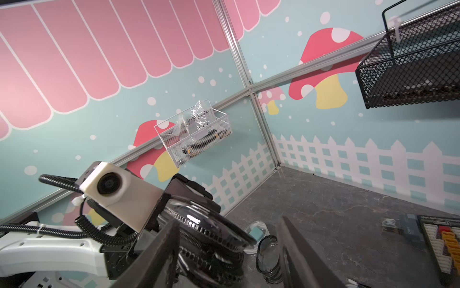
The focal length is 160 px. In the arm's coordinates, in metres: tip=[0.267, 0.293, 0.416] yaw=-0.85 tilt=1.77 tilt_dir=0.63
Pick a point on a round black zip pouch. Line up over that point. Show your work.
Round black zip pouch: at (206, 224)
Going straight down, the gripper lands: below the picture
Error right in the picture ≈ -0.014 m
Error up in the picture ≈ 0.010 m
Picture right, in the arm's axes = (cos(yaw), sin(yaw)) = (cos(-0.85), sin(-0.85)) = (0.660, -0.751)
Picture up, in the arm's axes = (-sin(yaw), cos(yaw)) = (0.751, 0.660)
Move = error right * picture right + error up * picture up = -0.014 * (0.660, -0.751) + 0.010 * (0.751, 0.660) = (-0.002, 0.017) m
Target = tip + move = (0.267, 0.293) + (-0.002, 0.017) = (0.265, 0.310) m
Length of the move = sqrt((-0.002)^2 + 0.017^2) = 0.017 m
Lined up before the move (within 0.02 m)? 0.017 < 0.02, so yes
